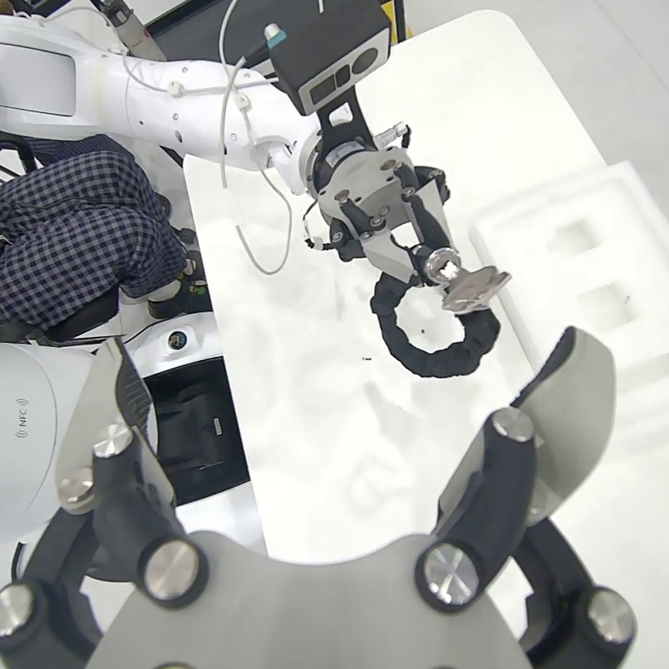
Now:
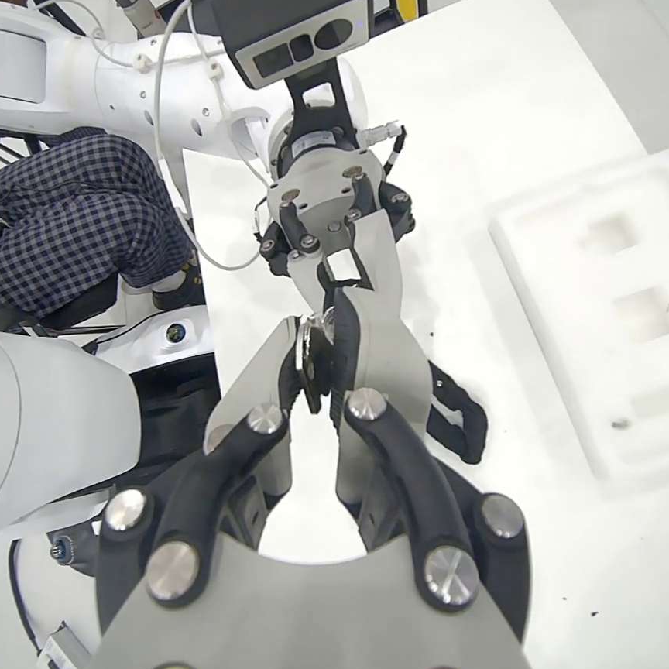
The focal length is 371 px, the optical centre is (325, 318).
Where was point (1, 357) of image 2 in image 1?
[34, 367]
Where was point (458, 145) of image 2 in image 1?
[439, 161]
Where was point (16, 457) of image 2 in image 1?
[54, 457]
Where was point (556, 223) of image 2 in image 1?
[528, 229]
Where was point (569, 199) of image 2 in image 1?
[538, 208]
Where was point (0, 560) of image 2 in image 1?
[2, 574]
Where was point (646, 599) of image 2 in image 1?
[621, 555]
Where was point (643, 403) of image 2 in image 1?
hidden
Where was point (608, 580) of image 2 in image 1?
[587, 540]
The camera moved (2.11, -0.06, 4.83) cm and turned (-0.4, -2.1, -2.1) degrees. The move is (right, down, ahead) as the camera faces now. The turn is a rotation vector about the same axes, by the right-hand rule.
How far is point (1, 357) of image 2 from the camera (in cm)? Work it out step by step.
Same point in image 1: (34, 367)
Lens distortion: too large to triangulate
Depth: about 36.0 cm
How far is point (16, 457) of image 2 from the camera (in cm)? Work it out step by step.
Same point in image 1: (54, 457)
Lens distortion: too large to triangulate
Depth: about 34.1 cm
